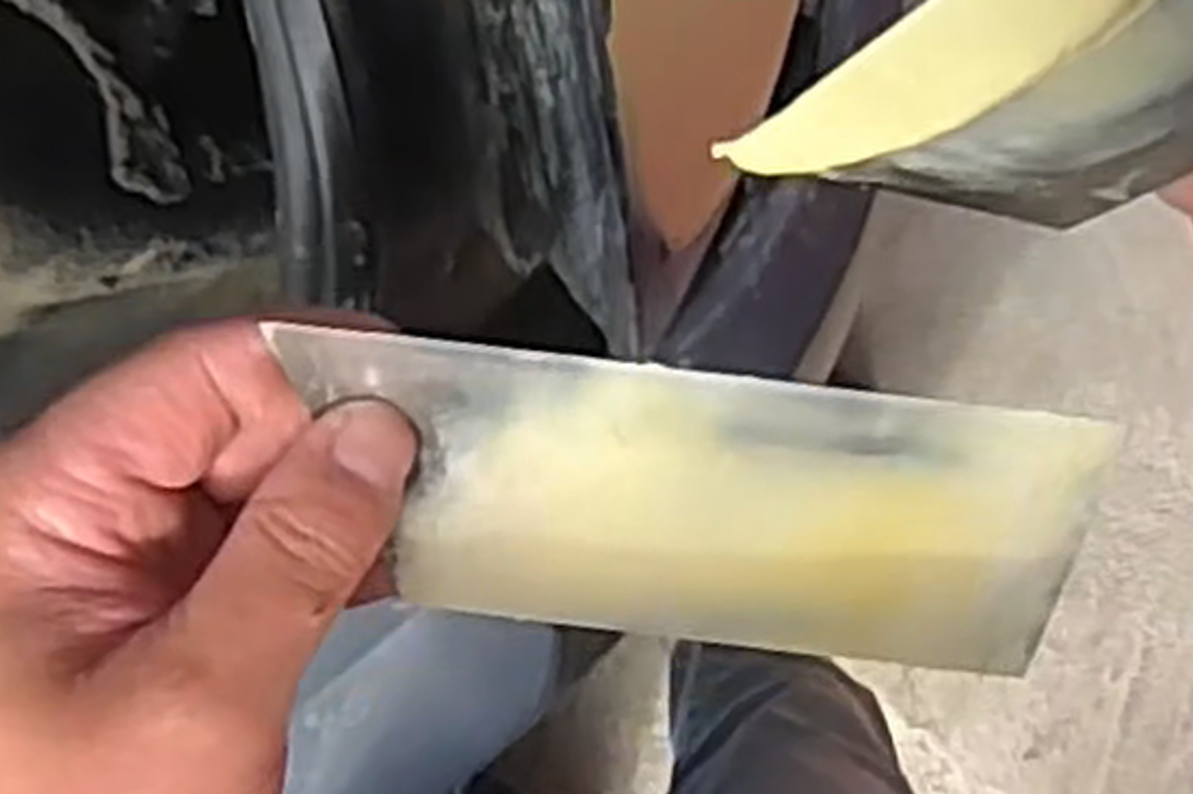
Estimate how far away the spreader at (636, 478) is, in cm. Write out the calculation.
Endpoints: (263, 342), (1117, 446)
Actual size ≈ 15.5 cm
Size in the image = √((1117 − 263)² + (446 − 342)²) = 860 px
Focal length ≈ 1610 px
Depth = focal length × actual size ÷ size in the image = 1610 × 15.5 ÷ 860 = 29.0 cm
